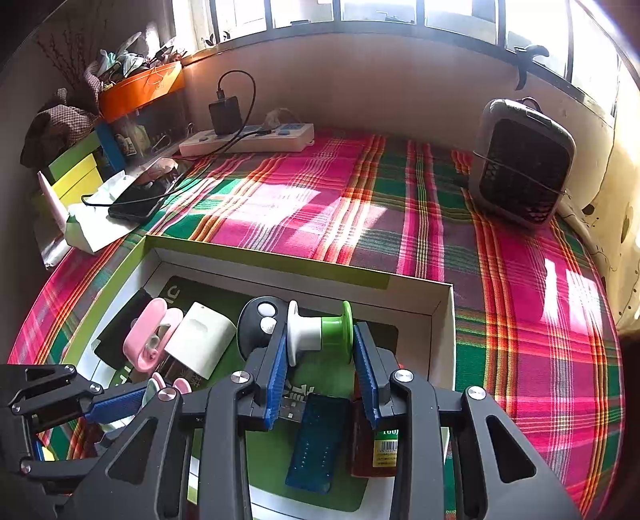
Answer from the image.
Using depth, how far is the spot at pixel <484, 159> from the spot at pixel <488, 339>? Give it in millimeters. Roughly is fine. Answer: Roughly 184 mm.
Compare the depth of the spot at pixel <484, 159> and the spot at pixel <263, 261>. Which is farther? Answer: The spot at pixel <484, 159> is more distant.
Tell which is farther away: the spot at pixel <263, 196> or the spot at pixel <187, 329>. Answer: The more distant is the spot at pixel <263, 196>.
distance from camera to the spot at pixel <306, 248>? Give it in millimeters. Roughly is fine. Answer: 203 mm or so.
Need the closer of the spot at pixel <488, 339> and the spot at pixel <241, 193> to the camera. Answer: That would be the spot at pixel <488, 339>.
